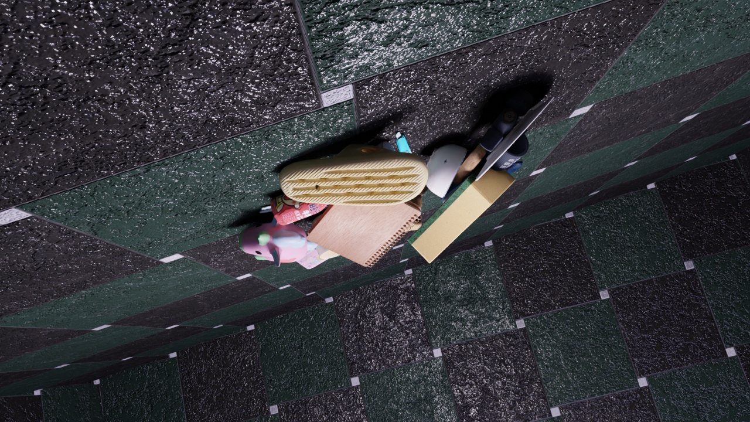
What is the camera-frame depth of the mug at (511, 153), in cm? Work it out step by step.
Opposite edges: (526, 135), (495, 169)
True size across the line of sight ≈ 10.1 cm
Apparent size = √((526 - 495)² + (169 - 135)²) = 46 px
Focal length ≈ 540 px
Distance from the camera = focal length × true size / apparent size = 540 × 10.1 / 46 = 118.6 cm
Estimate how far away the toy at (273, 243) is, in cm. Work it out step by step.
Opposite edges: (240, 249), (305, 231)
True size across the line of sight ≈ 15.0 cm
Apparent size = √((305 - 240)² + (249 - 231)²) = 67 px
Distance from the camera = focal length × true size / apparent size = 540 × 15.0 / 67 = 120.9 cm
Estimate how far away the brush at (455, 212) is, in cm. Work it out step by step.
Opposite edges: (417, 252), (504, 171)
True size across the line of sight ≈ 28.0 cm
Apparent size = √((504 - 417)² + (252 - 171)²) = 119 px
Distance from the camera = focal length × true size / apparent size = 540 × 28.0 / 119 = 127.1 cm
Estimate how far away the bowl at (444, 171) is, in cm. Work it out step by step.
Opposite edges: (456, 144), (432, 192)
True size across the line of sight ≈ 11.2 cm
Apparent size = √((456 - 432)² + (192 - 144)²) = 54 px
Distance from the camera = focal length × true size / apparent size = 540 × 11.2 / 54 = 112.0 cm
